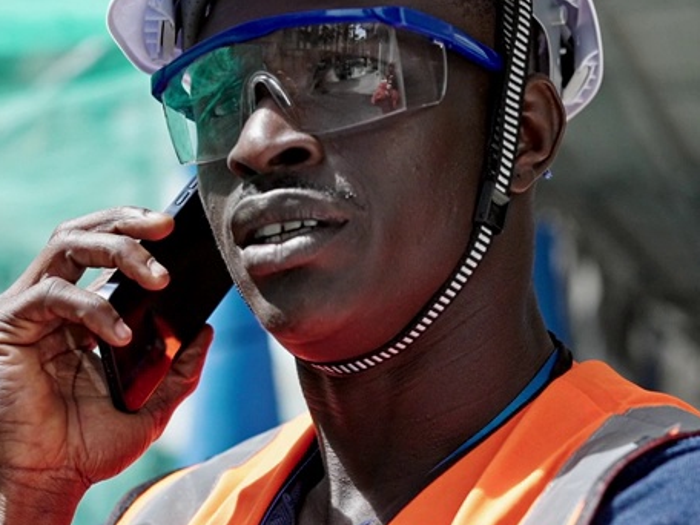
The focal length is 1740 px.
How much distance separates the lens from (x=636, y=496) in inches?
56.2

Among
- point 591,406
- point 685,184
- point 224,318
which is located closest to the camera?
point 591,406

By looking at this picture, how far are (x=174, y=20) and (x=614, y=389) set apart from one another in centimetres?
68

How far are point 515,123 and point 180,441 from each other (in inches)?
121

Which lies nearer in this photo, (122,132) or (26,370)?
(26,370)

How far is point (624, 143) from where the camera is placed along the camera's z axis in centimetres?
916

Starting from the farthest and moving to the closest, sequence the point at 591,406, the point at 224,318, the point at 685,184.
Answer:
the point at 685,184, the point at 224,318, the point at 591,406

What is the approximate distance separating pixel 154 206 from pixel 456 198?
2.94 m

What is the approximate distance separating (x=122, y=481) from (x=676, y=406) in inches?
114

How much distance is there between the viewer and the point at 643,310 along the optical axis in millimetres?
14272

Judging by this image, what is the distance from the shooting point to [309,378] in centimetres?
183

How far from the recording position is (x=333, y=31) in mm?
1672

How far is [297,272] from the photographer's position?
5.47ft

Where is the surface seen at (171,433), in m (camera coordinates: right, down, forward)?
(-0.49, 0.46, 4.71)

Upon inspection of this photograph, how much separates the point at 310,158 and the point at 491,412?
32 centimetres

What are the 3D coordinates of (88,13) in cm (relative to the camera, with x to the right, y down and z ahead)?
(-70, -66, 467)

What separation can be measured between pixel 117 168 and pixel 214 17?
2.89m

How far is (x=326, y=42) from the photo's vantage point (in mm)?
1674

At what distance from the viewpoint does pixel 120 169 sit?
4646mm

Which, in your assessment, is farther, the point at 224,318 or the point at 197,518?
the point at 224,318

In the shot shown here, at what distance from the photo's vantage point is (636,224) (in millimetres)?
11067

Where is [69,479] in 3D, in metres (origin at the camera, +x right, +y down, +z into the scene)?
(-0.28, 0.22, 1.75)

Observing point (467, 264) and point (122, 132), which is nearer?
point (467, 264)
